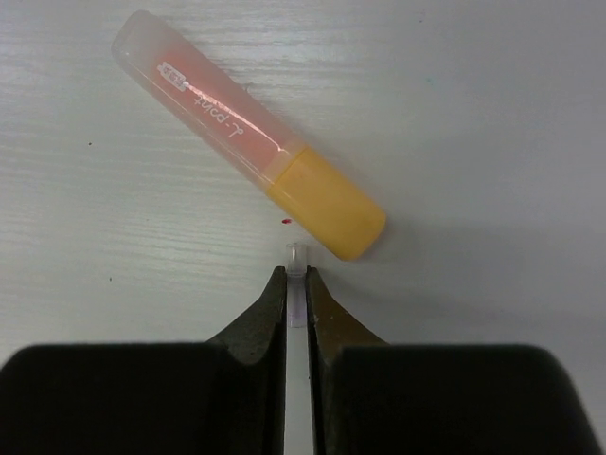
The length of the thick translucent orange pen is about 12 cm.
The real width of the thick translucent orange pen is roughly 2 cm.
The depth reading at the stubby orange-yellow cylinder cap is 13 cm.
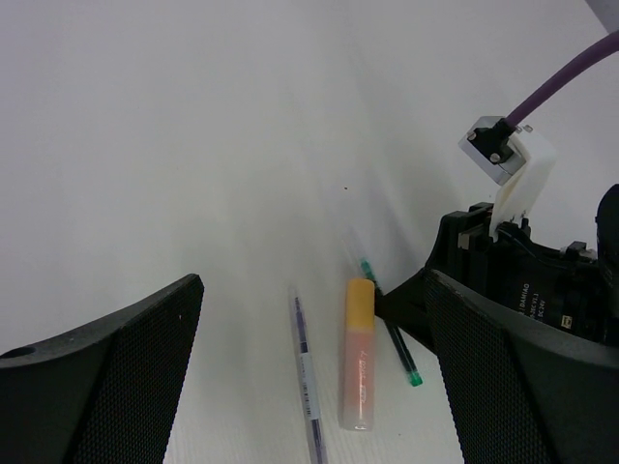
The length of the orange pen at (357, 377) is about 12 cm.
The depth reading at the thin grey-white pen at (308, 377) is 29 cm.
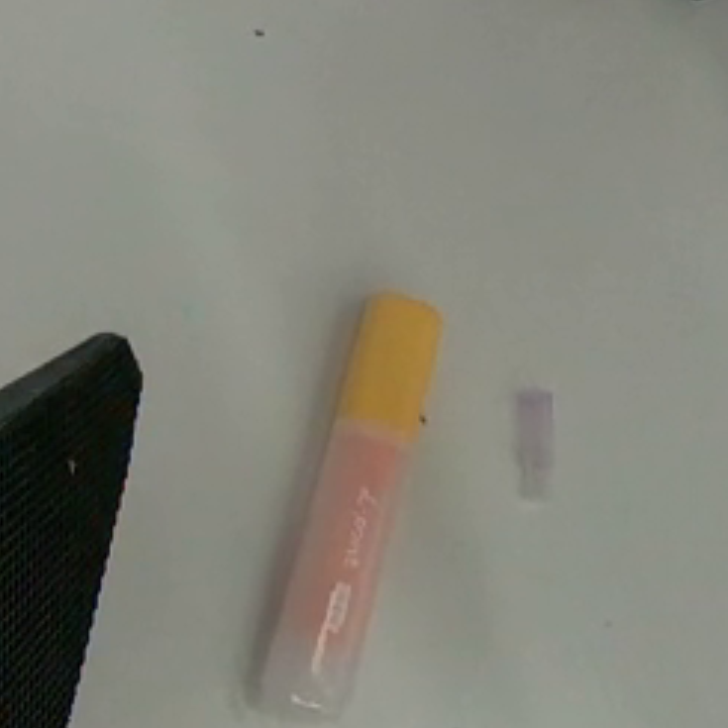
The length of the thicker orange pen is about 12 cm.
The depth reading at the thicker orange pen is 30 cm.
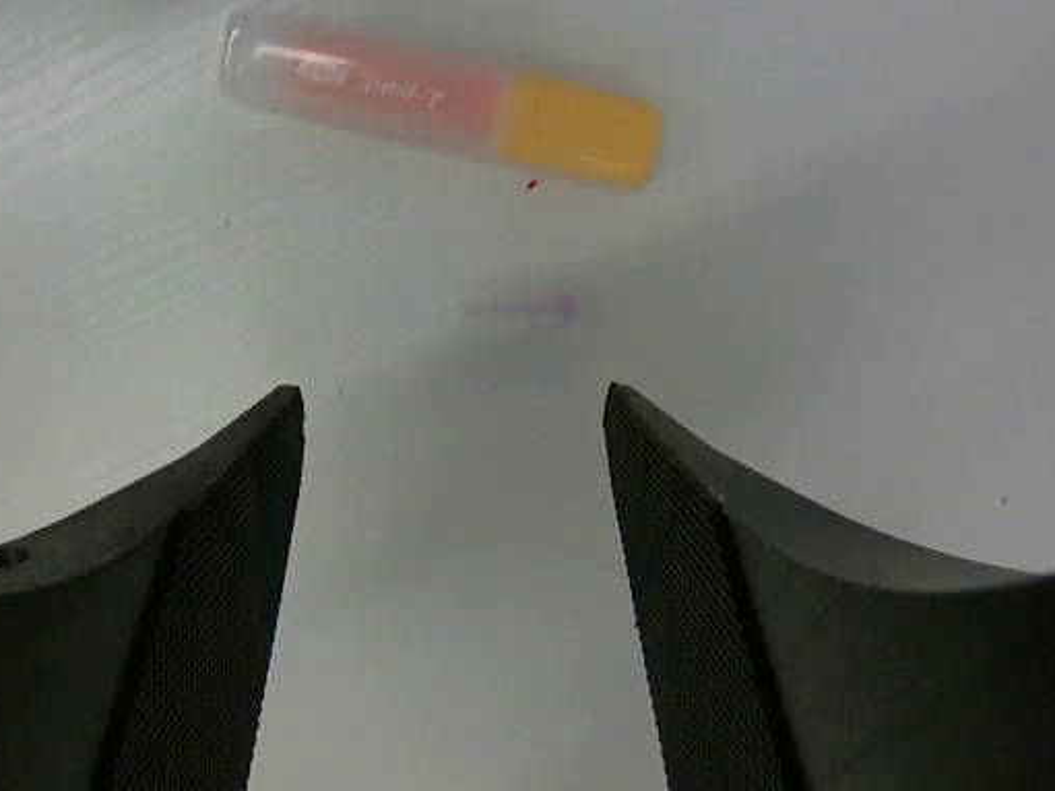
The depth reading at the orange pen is 21 cm.
